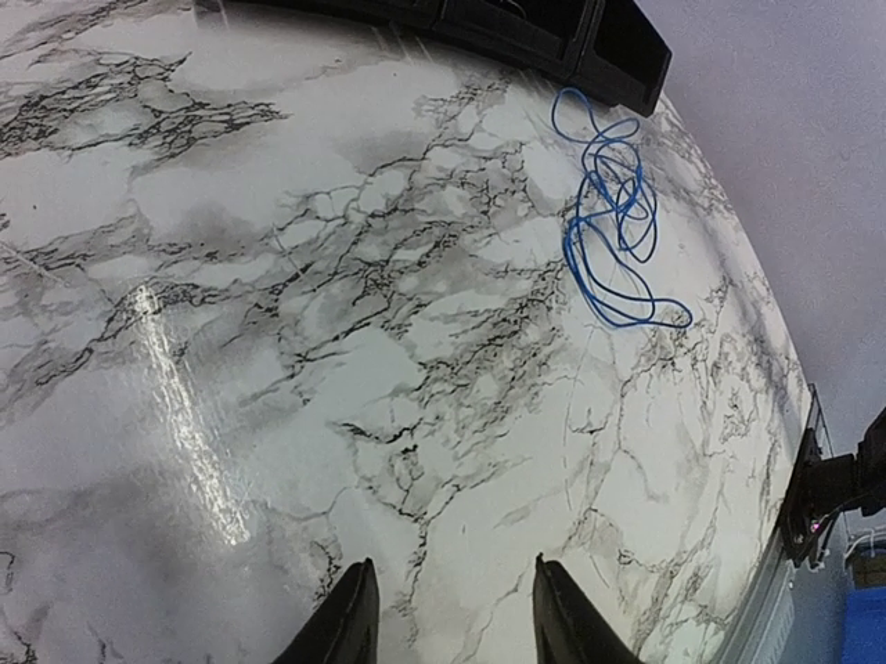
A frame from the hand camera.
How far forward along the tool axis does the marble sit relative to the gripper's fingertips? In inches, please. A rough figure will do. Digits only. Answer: 3
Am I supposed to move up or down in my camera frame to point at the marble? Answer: up
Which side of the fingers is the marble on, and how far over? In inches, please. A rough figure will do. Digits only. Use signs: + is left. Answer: 2
